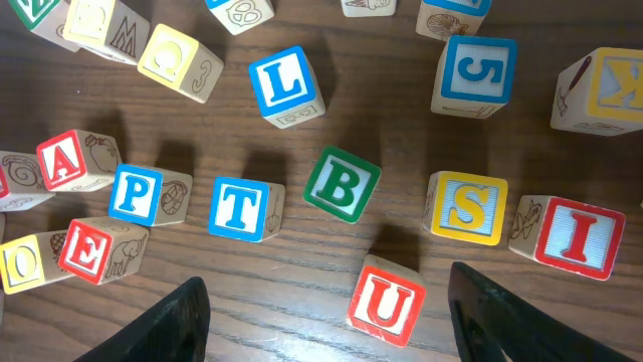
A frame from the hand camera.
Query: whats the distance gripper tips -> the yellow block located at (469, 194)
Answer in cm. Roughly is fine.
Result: about 9 centimeters
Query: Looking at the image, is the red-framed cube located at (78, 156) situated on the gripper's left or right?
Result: left
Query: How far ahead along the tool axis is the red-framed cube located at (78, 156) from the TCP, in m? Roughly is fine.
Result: about 0.10 meters
